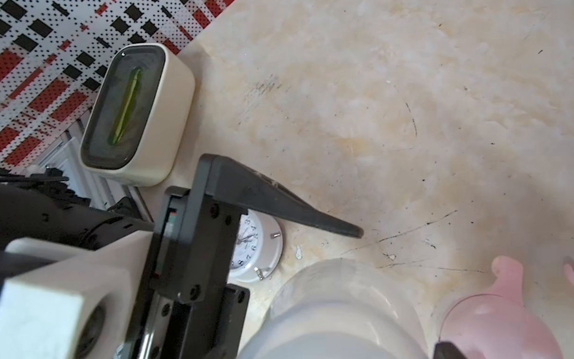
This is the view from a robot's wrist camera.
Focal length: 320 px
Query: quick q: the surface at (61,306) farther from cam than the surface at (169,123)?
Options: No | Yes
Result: No
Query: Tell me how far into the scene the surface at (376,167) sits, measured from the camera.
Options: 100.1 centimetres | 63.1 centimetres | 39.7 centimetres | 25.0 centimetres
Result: 39.7 centimetres
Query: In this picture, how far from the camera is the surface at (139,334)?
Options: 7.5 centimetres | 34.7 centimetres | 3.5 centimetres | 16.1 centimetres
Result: 16.1 centimetres
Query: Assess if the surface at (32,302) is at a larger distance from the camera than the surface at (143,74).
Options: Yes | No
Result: No
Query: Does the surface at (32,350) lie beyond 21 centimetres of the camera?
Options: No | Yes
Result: No
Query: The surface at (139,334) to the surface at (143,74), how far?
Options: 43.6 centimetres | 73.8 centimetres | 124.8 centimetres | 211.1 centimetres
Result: 43.6 centimetres
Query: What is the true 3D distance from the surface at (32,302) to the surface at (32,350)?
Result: 1.1 centimetres
